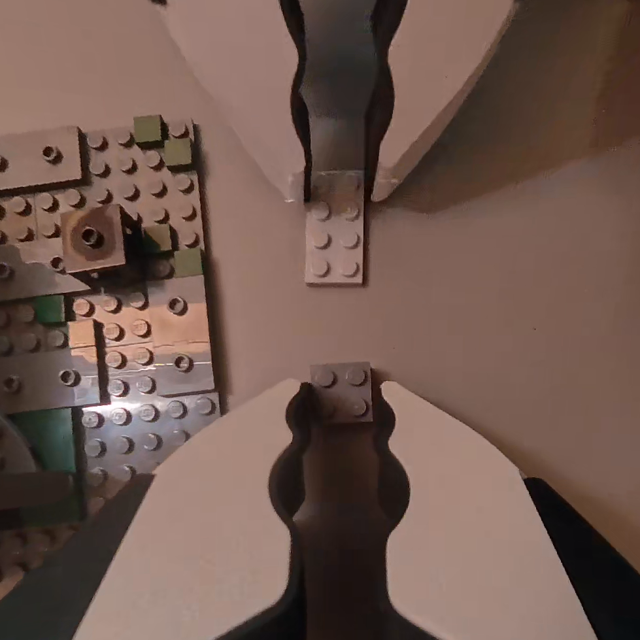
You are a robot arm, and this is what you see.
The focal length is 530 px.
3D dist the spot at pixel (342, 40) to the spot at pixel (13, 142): 10.0 centimeters.
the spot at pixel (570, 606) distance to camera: 6.3 centimeters.
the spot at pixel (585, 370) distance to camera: 14.1 centimeters.
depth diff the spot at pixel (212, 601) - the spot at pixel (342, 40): -11.0 centimeters.
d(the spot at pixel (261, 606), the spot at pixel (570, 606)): 4.2 centimeters.
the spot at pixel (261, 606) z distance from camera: 6.4 centimeters.
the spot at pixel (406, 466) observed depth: 9.2 centimeters.
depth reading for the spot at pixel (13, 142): 17.0 centimeters.
